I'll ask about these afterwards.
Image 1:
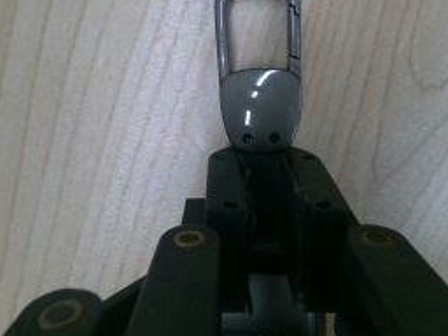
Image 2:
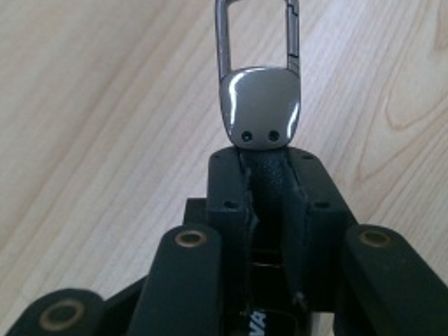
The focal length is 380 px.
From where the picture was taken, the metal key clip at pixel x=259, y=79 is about 9 cm away.
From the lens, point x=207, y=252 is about 7 cm away.
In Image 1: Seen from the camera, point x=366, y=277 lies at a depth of 6 cm.
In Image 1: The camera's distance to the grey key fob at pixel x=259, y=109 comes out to 8 cm.
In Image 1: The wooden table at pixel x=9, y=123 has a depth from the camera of 11 cm.
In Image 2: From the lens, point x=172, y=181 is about 18 cm away.
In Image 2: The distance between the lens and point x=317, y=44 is 18 cm.
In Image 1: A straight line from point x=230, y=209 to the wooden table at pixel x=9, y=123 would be 8 cm long.
